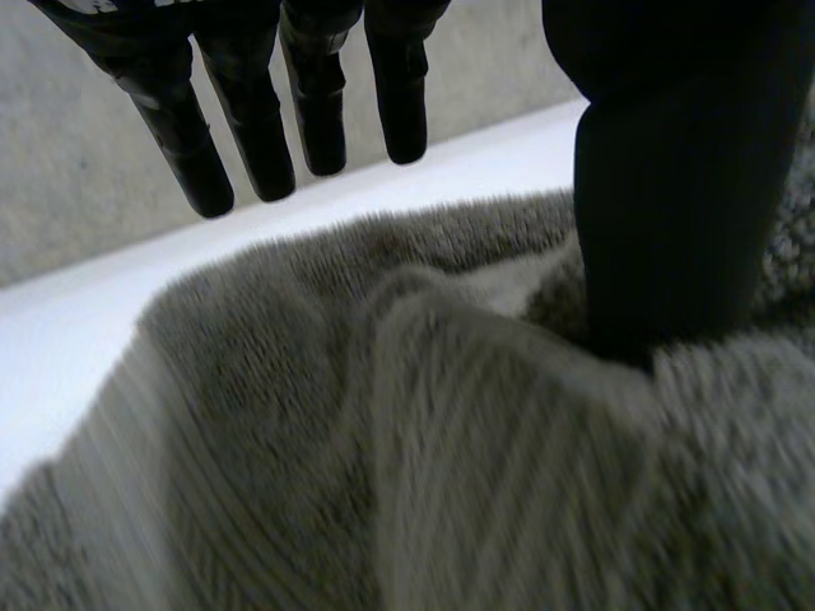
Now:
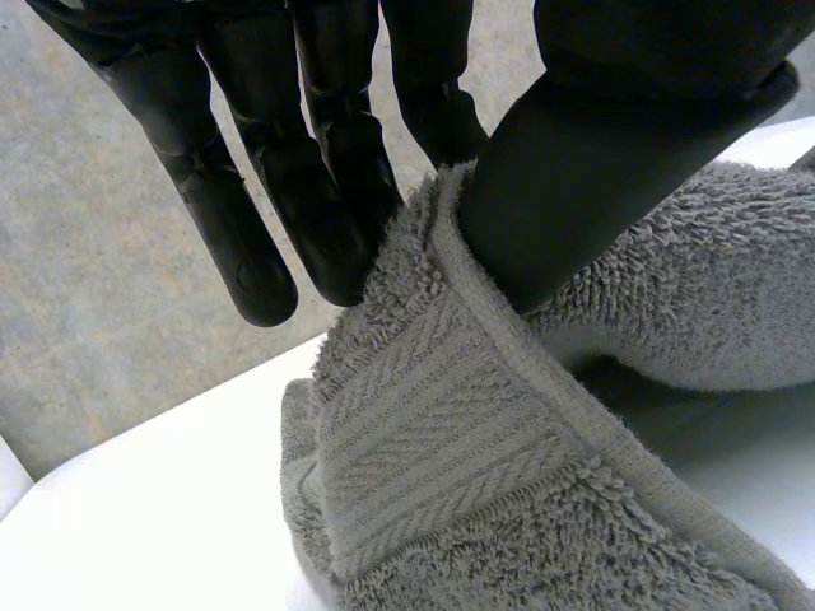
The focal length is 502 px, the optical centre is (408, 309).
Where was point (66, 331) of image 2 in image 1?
out of view
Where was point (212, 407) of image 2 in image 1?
[0, 310]
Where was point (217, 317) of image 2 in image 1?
[17, 198]
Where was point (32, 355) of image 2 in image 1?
out of view
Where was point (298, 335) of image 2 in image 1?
[132, 233]
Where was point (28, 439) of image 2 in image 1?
out of view
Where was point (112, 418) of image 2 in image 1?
out of view
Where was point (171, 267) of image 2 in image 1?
out of view
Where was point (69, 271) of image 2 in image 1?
out of view
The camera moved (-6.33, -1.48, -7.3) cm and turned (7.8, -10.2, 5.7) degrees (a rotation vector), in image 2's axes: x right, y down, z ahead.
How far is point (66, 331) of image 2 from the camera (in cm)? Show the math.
In image 1: out of view, so can't triangulate
Depth ~ 62.0 cm
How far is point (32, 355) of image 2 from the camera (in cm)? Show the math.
In image 1: out of view, so can't triangulate
Depth ~ 61.2 cm
